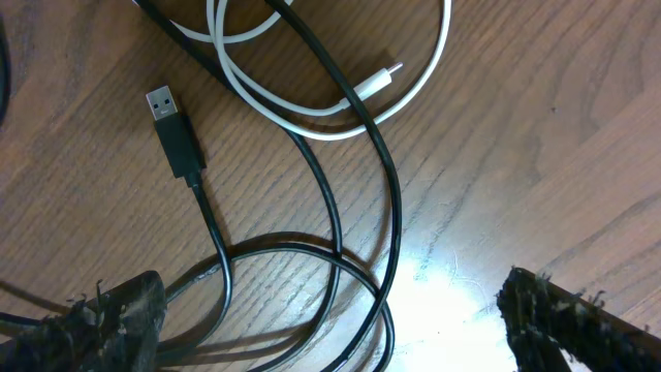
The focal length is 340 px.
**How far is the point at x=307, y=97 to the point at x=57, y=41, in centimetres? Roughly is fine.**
11 cm

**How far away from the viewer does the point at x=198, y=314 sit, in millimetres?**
174 mm

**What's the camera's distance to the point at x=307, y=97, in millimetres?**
153 mm

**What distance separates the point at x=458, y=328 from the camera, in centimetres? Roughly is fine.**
18 cm

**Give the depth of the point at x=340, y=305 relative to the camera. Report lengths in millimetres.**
177 mm

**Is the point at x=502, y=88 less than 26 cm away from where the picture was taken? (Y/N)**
Y

